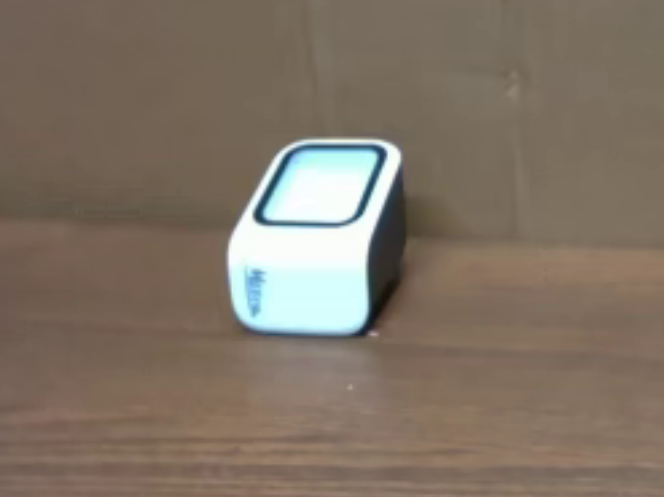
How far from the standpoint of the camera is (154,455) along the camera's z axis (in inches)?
17.88

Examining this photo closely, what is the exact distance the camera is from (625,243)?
60.3cm

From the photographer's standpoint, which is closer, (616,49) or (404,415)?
(404,415)

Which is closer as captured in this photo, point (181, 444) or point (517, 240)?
point (181, 444)

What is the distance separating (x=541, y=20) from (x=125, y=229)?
387mm

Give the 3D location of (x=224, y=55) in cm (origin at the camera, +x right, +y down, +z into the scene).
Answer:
(-7.5, -14.4, 69.1)

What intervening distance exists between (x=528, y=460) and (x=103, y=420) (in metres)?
0.231

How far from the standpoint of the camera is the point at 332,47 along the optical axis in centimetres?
64.8

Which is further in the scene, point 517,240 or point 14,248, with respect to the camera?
point 14,248

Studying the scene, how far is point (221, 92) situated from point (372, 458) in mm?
372

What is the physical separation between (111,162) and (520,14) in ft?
1.217

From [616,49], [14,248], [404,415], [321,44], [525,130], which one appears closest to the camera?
[404,415]

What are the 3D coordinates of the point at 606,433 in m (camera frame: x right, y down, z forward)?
(0.133, 0.091, 0.406)

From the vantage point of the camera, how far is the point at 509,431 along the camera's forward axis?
0.423 meters

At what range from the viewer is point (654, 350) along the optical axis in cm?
46.6

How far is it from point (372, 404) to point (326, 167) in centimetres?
17.9

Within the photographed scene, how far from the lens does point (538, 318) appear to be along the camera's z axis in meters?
0.524

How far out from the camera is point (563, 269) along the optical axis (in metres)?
0.581

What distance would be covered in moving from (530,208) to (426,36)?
0.466ft

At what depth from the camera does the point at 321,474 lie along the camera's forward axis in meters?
0.418

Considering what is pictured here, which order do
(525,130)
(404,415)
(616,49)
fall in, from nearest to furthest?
(404,415)
(616,49)
(525,130)

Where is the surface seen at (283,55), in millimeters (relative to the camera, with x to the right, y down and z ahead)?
(-31, -142, 669)

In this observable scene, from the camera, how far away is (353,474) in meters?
0.413
